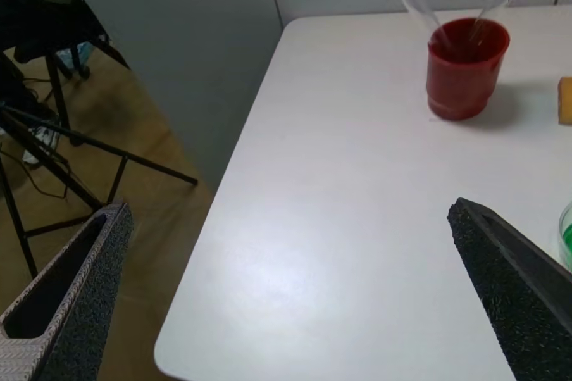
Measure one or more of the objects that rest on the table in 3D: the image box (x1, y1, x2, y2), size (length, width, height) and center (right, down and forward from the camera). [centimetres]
1. red plastic cup: [426, 18, 510, 120], [8.6, 7.7, 9.6], [20.9, -13.6, 50.8] cm

